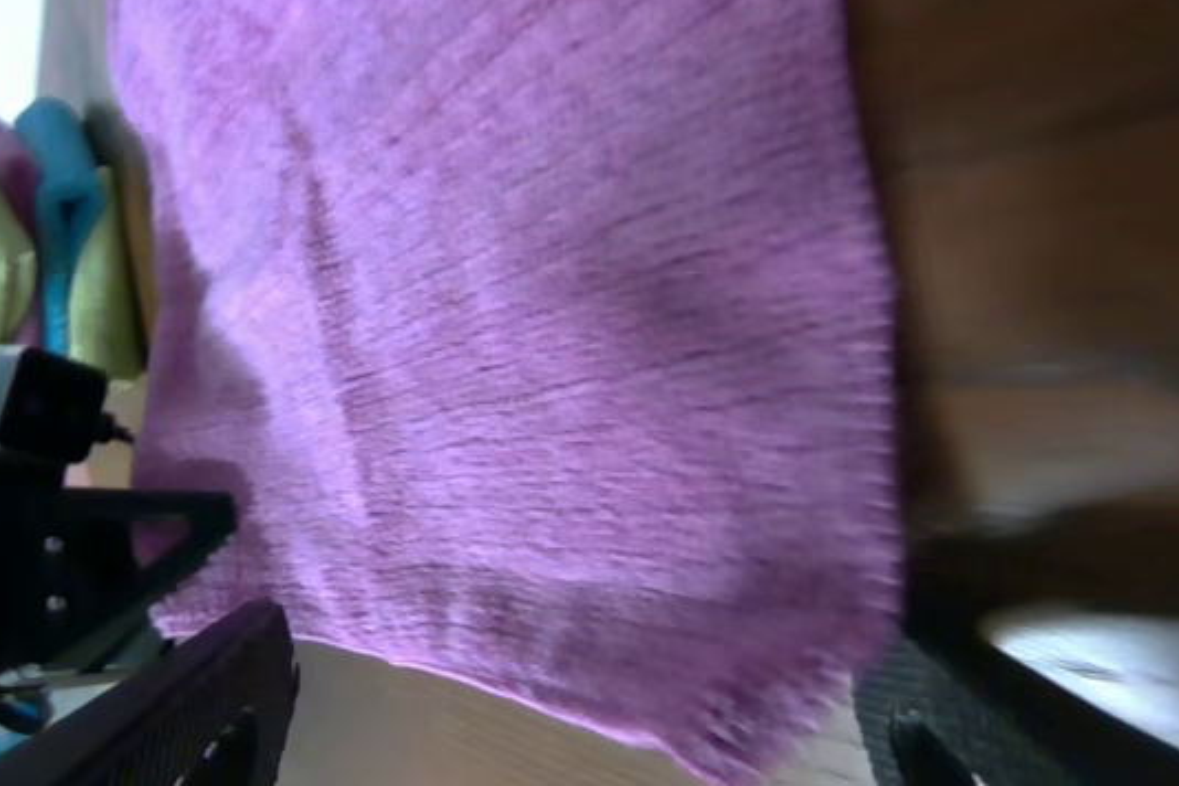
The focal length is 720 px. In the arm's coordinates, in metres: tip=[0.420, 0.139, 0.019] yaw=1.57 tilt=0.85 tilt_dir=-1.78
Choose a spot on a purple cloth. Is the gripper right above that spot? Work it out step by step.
Purple cloth: at (524, 389)
Where the gripper would land: (687, 578)
Gap right in the image ≈ -0.042 m
Gap up in the image ≈ 0.021 m
Image right, in the arm's axes = (cos(yaw), sin(yaw)) = (cos(1.57), sin(1.57)) = (0.001, 1.000)
Image up, in the arm's axes = (-sin(yaw), cos(yaw)) = (-1.000, 0.001)
Move = gap right * image right + gap up * image up = -0.042 * (0.001, 1.000) + 0.021 * (-1.000, 0.001) = (-0.021, -0.042) m
Target = tip + move = (0.420, 0.139) + (-0.021, -0.042) = (0.399, 0.097) m
Length of the move = sqrt((-0.021)^2 + (-0.042)^2) = 0.047 m
Lined up (within 0.02 m)? 0.047 >= 0.02, so no
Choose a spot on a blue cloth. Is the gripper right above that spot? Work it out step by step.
Blue cloth: at (71, 199)
Where the gripper would land: (687, 578)
Gap right in the image ≈ -0.411 m
Gap up in the image ≈ 0.051 m
Image right, in the arm's axes = (cos(yaw), sin(yaw)) = (cos(1.57), sin(1.57)) = (0.001, 1.000)
Image up, in the arm's axes = (-sin(yaw), cos(yaw)) = (-1.000, 0.001)
Move = gap right * image right + gap up * image up = -0.411 * (0.001, 1.000) + 0.051 * (-1.000, 0.001) = (-0.051, -0.411) m
Target = tip + move = (0.420, 0.139) + (-0.051, -0.411) = (0.369, -0.272) m
Length of the move = sqrt((-0.051)^2 + (-0.411)^2) = 0.414 m
Lined up (within 0.02 m)? 0.414 >= 0.02, so no
